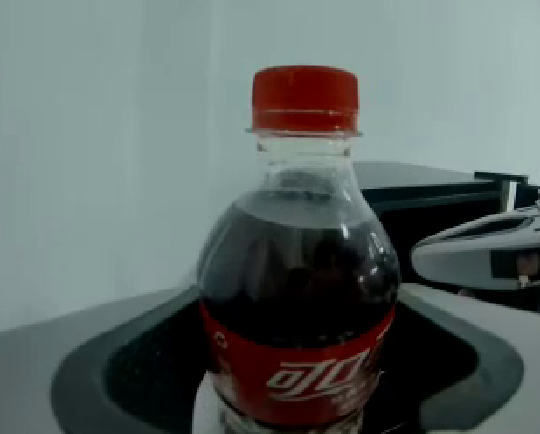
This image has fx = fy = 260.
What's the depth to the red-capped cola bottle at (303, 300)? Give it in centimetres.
8.3 centimetres.
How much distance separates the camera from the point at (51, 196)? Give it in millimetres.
453 millimetres.
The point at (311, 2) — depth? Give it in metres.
0.519 metres.
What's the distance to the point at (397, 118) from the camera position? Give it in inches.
26.8 inches.
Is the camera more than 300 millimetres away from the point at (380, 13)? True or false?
True.
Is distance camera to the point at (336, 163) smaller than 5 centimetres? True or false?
False.
